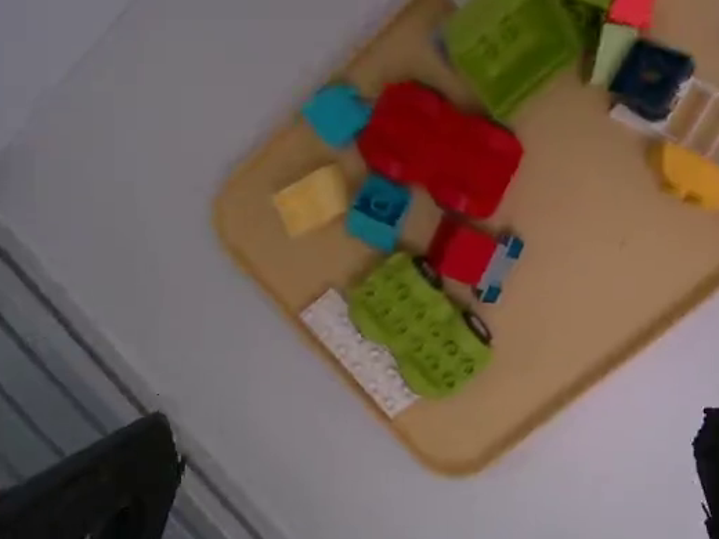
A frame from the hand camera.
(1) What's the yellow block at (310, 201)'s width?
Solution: Just about 1.9 inches.
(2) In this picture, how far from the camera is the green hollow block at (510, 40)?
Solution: 12.6 inches from the camera.
